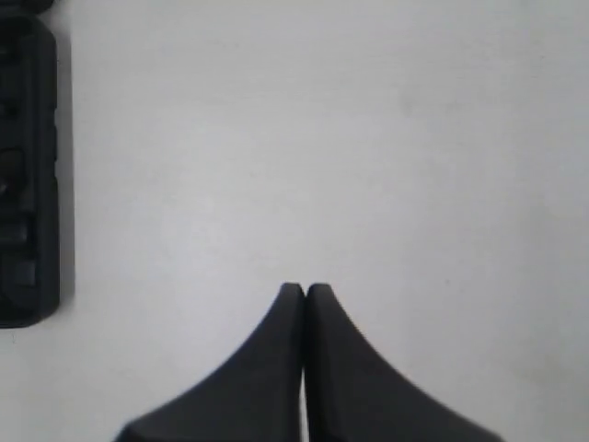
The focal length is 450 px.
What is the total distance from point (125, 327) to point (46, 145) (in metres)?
0.14

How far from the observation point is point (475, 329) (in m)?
0.31

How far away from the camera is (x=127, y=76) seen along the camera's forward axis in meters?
0.34

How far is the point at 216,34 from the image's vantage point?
0.34 metres

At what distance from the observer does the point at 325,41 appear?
1.082 ft

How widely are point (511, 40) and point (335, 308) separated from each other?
29.7 cm

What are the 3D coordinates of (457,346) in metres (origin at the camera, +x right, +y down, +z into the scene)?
(0.112, 0.098, 0.313)

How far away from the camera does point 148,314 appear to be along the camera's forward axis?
327 mm

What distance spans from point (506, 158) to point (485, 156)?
1.4 centimetres

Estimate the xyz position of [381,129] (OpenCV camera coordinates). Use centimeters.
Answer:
(6.3, -5.2, 32.5)

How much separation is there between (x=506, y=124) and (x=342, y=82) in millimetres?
118

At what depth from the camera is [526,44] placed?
0.32 metres

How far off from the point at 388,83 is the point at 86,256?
0.25 metres

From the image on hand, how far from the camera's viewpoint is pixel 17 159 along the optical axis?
1.040ft

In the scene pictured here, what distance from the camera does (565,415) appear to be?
306 millimetres

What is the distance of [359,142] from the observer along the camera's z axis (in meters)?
0.33

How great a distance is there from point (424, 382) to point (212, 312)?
0.507 ft

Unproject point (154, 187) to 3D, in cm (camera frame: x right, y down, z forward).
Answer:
(-10.2, -1.1, 33.2)
